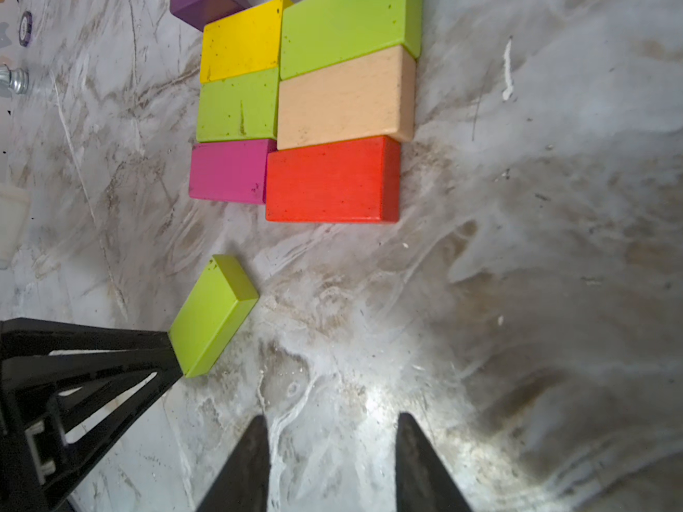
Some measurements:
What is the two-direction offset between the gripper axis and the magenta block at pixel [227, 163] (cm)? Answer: 5 centimeters to the left / 4 centimeters up
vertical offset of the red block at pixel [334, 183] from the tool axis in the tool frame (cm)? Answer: 4 centimeters up
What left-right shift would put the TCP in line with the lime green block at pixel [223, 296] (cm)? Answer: 6 centimeters to the left
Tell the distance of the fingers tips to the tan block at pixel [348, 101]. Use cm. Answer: ~11 centimeters
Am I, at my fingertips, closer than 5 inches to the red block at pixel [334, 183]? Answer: yes
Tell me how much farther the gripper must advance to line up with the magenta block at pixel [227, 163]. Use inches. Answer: ~4 inches
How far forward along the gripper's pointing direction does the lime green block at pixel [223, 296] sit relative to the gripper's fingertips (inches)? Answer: ~3 inches
